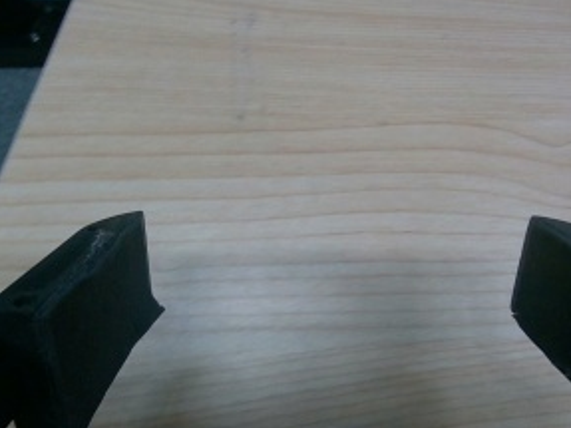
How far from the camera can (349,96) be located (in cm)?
17.3

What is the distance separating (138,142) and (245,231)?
55 millimetres

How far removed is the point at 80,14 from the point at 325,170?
0.141 meters

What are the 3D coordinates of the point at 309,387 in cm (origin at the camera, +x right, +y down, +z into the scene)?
(0.6, 4.4, 10.9)

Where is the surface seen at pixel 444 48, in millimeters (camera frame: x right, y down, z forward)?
(72, -74, 194)

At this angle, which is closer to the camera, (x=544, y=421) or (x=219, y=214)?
(x=544, y=421)

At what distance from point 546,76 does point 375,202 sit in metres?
0.108

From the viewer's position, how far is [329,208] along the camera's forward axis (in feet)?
0.462

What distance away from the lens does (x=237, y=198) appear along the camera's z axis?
0.142 metres

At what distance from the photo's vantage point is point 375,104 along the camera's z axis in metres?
0.171

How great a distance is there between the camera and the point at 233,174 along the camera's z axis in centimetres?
14.8

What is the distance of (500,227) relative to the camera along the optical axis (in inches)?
5.46

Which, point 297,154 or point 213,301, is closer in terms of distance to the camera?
point 213,301

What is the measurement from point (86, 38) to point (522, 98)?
0.187 m

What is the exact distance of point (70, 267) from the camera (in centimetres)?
7.2

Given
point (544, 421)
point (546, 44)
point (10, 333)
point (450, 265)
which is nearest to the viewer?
point (10, 333)

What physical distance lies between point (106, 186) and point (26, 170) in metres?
0.029

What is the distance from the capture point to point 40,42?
3.932 ft

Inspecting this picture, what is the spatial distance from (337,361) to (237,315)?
3.0 centimetres

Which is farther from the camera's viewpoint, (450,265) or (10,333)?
(450,265)

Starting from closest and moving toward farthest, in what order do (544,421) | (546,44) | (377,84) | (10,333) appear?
1. (10,333)
2. (544,421)
3. (377,84)
4. (546,44)

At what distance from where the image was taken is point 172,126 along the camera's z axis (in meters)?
0.160

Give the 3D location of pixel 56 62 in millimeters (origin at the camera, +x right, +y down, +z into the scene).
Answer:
(-94, -62, 179)
